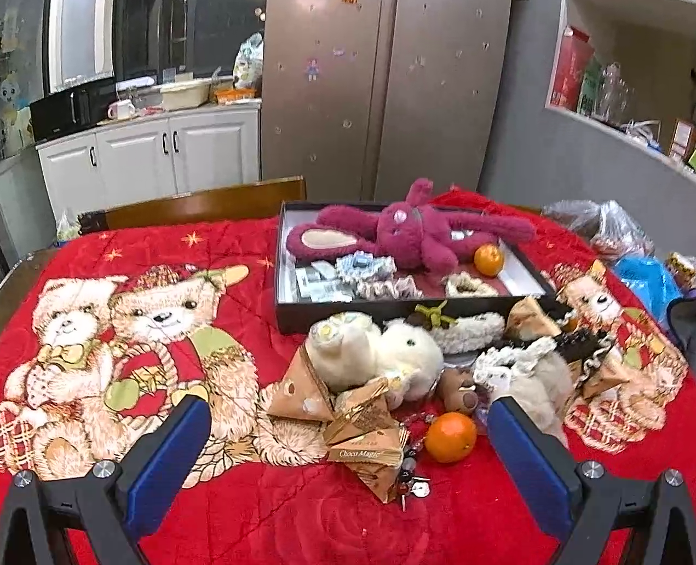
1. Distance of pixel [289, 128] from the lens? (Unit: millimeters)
1107 mm
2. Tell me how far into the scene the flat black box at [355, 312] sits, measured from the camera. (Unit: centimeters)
29.9 cm
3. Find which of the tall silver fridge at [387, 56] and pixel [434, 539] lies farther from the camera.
the tall silver fridge at [387, 56]
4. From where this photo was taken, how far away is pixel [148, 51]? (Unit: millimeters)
1403 mm
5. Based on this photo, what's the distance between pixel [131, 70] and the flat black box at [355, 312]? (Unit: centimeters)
221.5 cm
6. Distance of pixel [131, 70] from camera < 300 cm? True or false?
true
